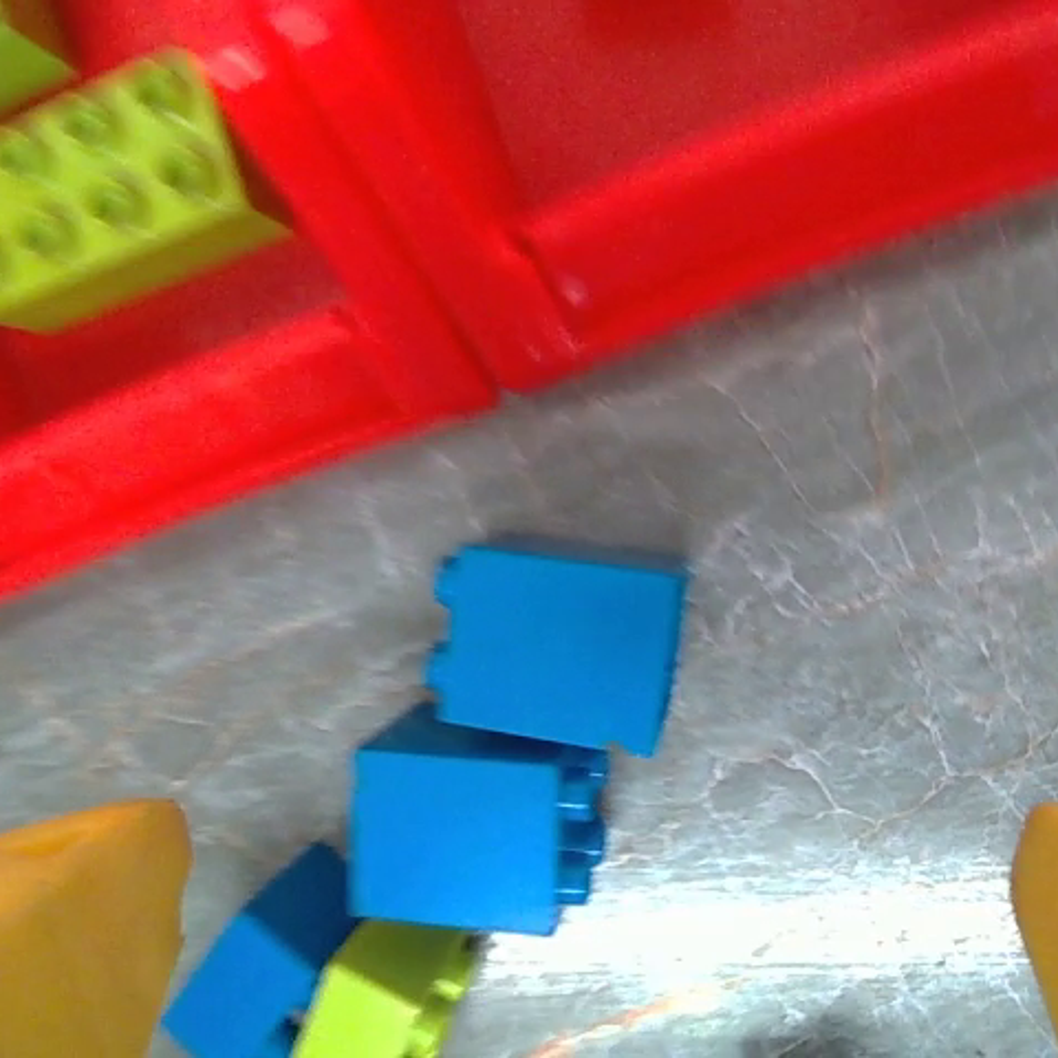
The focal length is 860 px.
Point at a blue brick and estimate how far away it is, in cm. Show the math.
Position in the image: (256, 979)
Edges: (228, 927), (314, 989)
Span in pixels = sqrt((314 - 228)^2 + (989 - 927)^2) = 106 px
True span ≈ 2.0 cm
Depth = focal length * true span / span in pixels = 860 * 2.0 / 106 = 16.2 cm
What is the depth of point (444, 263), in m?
0.12
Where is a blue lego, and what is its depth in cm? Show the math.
Position in the image: (477, 825)
Edges: (354, 806), (606, 835)
Span in pixels = sqrt((606 - 354)^2 + (835 - 806)^2) = 254 px
True span ≈ 4.9 cm
Depth = focal length * true span / span in pixels = 860 * 4.9 / 254 = 16.6 cm
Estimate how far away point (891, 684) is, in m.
0.17
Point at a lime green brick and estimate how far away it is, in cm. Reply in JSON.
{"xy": [91, 203], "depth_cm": 16.4}
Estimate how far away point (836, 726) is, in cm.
17.1
